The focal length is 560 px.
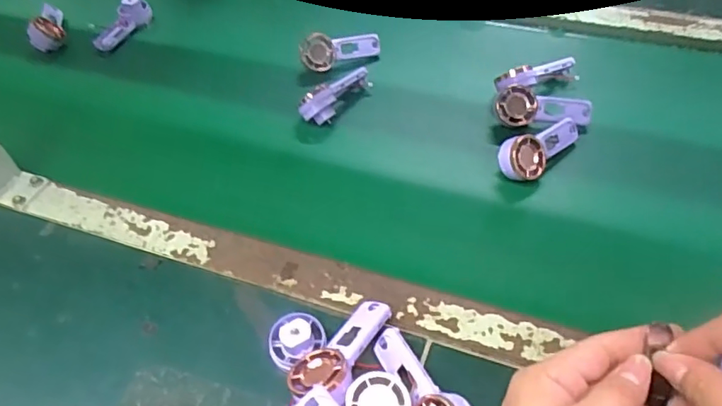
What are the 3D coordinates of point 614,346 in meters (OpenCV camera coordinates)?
(0.146, 0.083, 0.322)

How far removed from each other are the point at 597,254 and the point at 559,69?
21.3cm

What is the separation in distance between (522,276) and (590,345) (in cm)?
16.7

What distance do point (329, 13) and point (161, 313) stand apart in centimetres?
44.9

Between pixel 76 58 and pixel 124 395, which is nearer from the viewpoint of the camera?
pixel 124 395

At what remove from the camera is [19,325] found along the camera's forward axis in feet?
1.415

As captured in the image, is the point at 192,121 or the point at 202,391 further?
the point at 192,121

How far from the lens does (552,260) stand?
1.579 ft

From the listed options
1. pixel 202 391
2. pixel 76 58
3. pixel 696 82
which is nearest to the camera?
pixel 202 391

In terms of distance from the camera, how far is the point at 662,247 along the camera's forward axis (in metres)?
0.462

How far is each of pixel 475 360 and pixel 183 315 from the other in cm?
22.0

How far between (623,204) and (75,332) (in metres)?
0.465

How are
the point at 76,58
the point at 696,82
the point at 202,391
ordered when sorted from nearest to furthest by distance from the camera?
1. the point at 202,391
2. the point at 696,82
3. the point at 76,58

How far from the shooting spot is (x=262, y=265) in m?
0.458

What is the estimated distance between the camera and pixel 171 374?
1.307 feet

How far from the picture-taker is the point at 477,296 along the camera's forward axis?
501mm

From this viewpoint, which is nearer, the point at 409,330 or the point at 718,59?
the point at 409,330

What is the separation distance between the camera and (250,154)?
571mm

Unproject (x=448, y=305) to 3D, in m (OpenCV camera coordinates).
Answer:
(0.066, 0.078, 0.424)

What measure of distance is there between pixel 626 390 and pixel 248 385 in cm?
24.1

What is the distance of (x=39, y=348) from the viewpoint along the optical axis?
1.372ft

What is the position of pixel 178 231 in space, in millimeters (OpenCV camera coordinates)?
(-160, 25, 487)

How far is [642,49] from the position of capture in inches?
24.09
